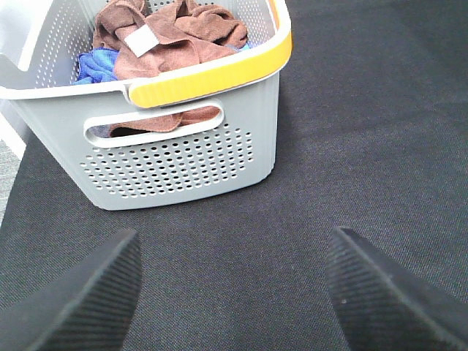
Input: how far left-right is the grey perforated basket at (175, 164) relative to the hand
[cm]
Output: 5.6 left
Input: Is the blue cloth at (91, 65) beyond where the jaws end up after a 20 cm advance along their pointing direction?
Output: yes
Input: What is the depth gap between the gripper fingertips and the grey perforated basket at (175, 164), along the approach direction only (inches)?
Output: 9.6
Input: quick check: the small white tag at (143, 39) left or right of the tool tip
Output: left
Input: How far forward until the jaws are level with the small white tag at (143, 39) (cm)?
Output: 37.0
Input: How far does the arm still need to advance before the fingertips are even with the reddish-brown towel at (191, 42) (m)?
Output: 0.372
